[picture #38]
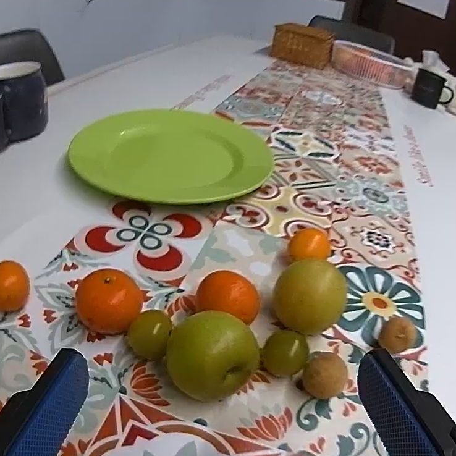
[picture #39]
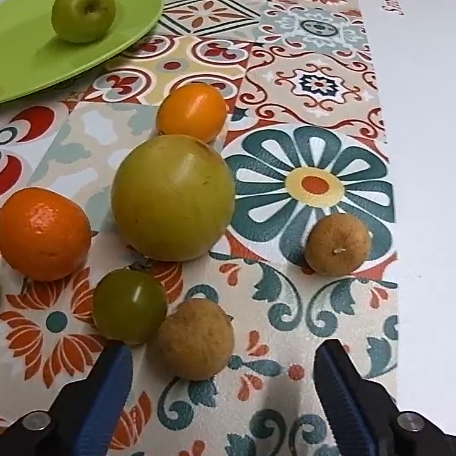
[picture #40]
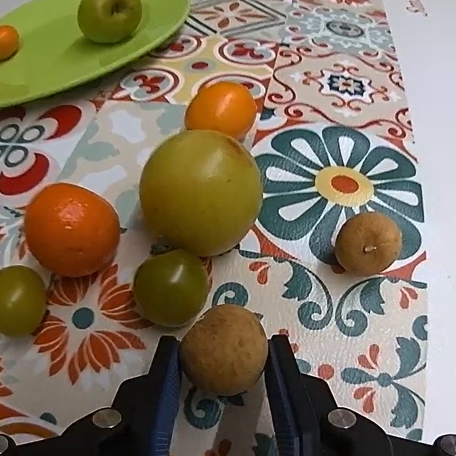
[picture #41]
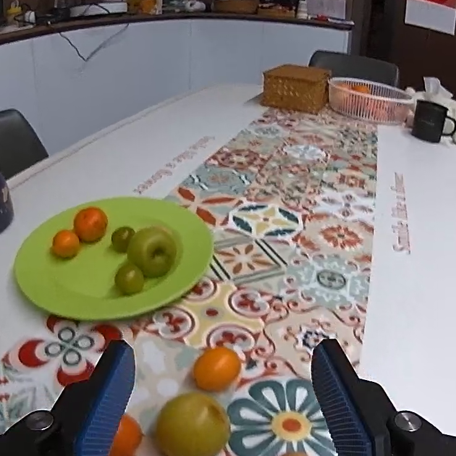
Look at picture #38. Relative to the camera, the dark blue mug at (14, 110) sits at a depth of fifteen inches.
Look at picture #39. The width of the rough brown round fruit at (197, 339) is one inch.
